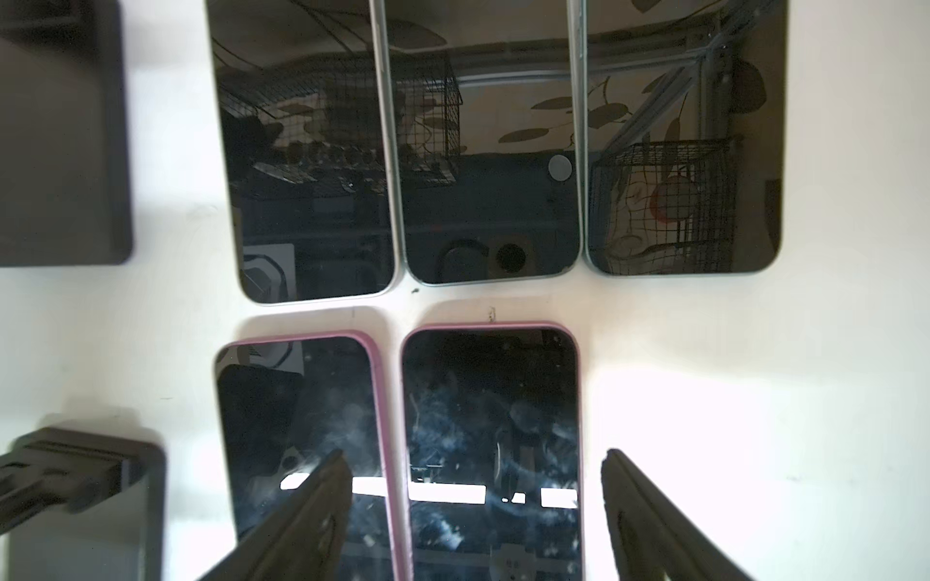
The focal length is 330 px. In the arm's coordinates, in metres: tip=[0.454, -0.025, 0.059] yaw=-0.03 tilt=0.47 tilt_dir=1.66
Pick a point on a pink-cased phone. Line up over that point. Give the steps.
Pink-cased phone: at (490, 402)
Going straight down, the gripper lands at: (478, 415)
Offset right in the image ≈ 0.005 m
Offset up in the image ≈ 0.005 m
Image right, in the arm's axes = (cos(yaw), sin(yaw)) = (cos(-0.03), sin(-0.03)) = (1.000, -0.030)
Image up, in the arm's axes = (-sin(yaw), cos(yaw)) = (0.030, 1.000)
Move = offset right × image right + offset up × image up = 0.005 × (1.000, -0.030) + 0.005 × (0.030, 1.000) = (0.005, 0.005) m
Goal = tip + move = (0.454, -0.025) + (0.005, 0.005) = (0.459, -0.020) m
Length of the move = √(0.005² + 0.005²) = 0.007 m
Lined up before moving (within 0.02 m)? 0.007 < 0.02, so yes
